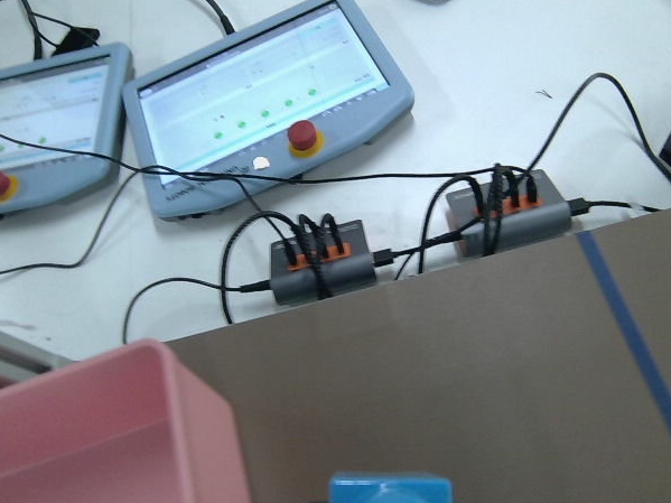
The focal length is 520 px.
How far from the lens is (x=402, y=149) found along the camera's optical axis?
0.55 m

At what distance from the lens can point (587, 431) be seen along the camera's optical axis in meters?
0.29

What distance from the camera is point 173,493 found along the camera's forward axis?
0.32 m

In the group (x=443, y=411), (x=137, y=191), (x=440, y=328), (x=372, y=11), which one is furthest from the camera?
(x=372, y=11)

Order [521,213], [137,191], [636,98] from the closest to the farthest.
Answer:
[521,213], [636,98], [137,191]

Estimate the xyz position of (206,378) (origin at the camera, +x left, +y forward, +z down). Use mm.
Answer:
(88, 355, 86)

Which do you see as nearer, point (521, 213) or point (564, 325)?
point (564, 325)

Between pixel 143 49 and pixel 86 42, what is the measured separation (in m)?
0.09

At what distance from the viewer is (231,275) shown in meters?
0.52

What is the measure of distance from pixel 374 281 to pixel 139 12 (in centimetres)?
57.2

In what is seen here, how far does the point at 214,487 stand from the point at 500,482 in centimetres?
15.8

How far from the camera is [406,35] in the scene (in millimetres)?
623

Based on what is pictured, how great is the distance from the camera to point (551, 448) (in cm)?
29.5

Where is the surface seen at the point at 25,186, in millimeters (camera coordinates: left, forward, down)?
(349, 587, -73)

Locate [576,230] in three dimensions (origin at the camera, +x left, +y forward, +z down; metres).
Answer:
(-0.214, 0.456, -0.019)

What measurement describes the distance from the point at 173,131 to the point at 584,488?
51.2 centimetres

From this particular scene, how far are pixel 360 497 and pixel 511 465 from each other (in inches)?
7.55

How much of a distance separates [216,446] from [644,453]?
237 millimetres

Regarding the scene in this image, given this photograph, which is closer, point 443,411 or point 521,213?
point 443,411

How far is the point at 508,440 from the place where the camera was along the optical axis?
30.1 centimetres

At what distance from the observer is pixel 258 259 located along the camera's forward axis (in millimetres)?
518

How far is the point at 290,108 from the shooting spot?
562 mm

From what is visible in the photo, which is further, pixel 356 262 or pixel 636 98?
pixel 636 98
